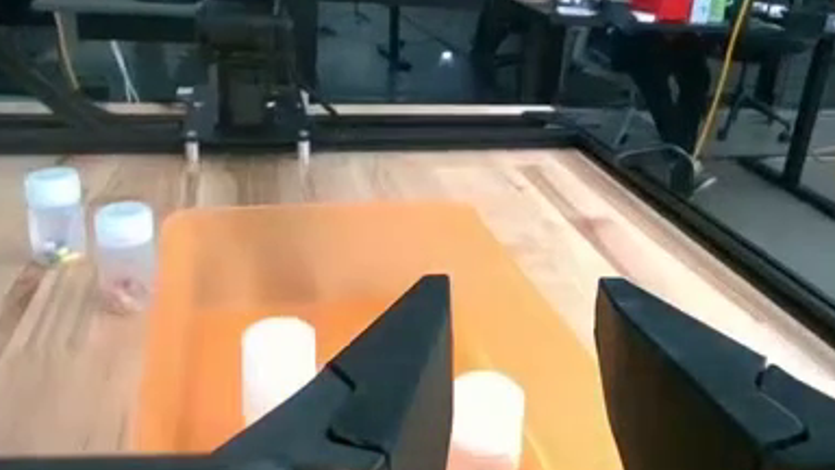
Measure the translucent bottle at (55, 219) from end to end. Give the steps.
Physical span ≈ 6.5 cm
Edges: (51, 168), (59, 261)
Apparent span = √((59 - 51)² + (261 - 168)²) = 93 px
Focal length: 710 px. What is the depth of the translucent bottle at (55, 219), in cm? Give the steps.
Depth = focal length · physical span / apparent span = 710 · 6.5 / 93 = 49.6 cm
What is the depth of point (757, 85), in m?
3.606
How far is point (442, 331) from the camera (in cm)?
8.8
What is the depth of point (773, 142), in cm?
356.5
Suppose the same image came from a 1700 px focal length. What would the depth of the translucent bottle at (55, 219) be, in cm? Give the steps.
Depth = focal length · physical span / apparent span = 1700 · 6.5 / 93 = 118.8 cm
